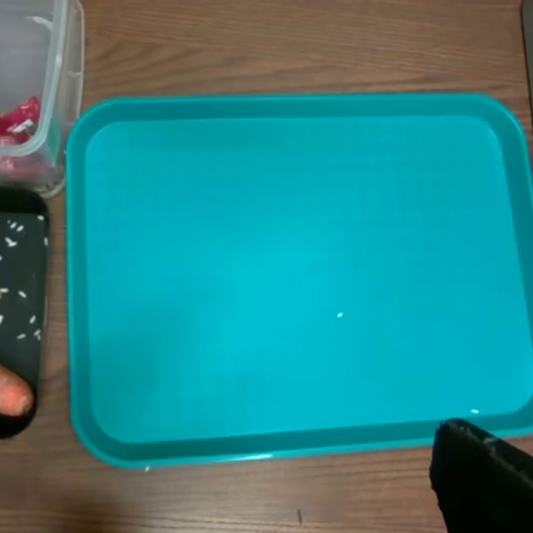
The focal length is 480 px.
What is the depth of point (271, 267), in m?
0.412
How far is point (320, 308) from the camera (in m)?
0.410
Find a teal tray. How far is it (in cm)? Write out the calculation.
Pixel: (311, 301)
Edges: (296, 96), (321, 452)
Size in pixels = √((321 - 296)² + (452 - 96)²) = 357 px
Real size ≈ 30.3 cm
Depth = focal length · real size / size in pixels = 480 · 30.3 / 357 = 40.7 cm
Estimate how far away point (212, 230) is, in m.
0.413
